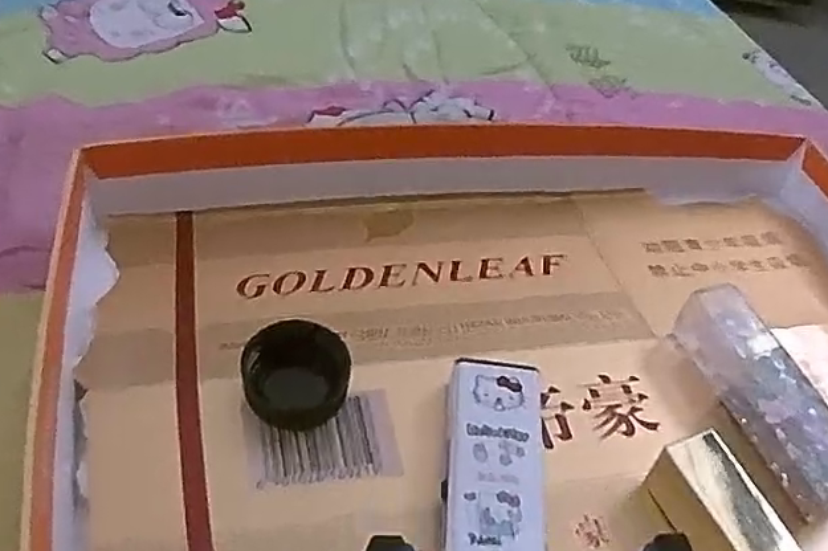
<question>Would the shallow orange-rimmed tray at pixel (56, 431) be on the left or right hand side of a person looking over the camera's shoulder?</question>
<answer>left</answer>
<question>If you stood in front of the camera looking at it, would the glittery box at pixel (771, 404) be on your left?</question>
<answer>yes</answer>
